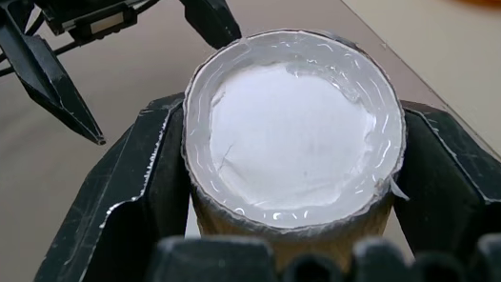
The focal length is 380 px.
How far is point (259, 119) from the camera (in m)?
0.09
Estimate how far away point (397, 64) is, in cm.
38.5
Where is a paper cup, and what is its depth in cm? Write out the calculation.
Location: (294, 127)
Edges: (184, 149), (404, 149)
Apparent size = 404 - 184 = 220 px
Real size ≈ 4.6 cm
Distance = focal length * real size / apparent size = 380 * 4.6 / 220 = 7.9 cm
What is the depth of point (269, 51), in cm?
9.8
